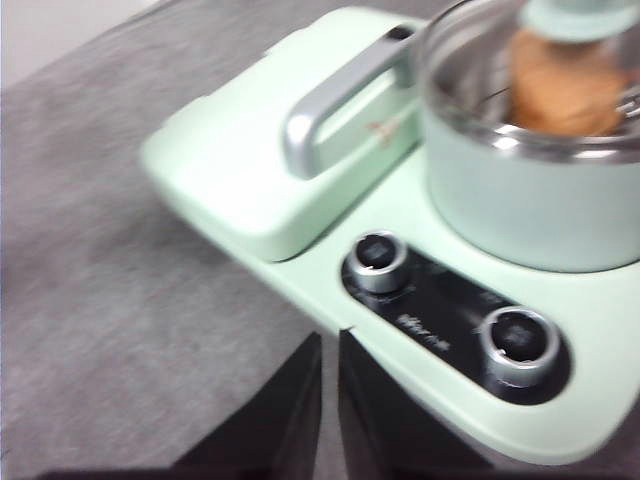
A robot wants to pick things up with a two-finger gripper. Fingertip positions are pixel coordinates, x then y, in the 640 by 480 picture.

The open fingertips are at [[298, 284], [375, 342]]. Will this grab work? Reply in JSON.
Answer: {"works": false, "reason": "misses"}

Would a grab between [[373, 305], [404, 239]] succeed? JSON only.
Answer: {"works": false, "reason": "blocked"}

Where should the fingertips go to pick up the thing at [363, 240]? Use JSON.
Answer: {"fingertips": [[335, 235], [431, 308]]}

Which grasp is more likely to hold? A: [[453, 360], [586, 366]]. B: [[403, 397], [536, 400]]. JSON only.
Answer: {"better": "A", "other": "slips"}

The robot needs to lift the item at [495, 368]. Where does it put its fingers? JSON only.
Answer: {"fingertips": [[458, 331], [579, 371]]}

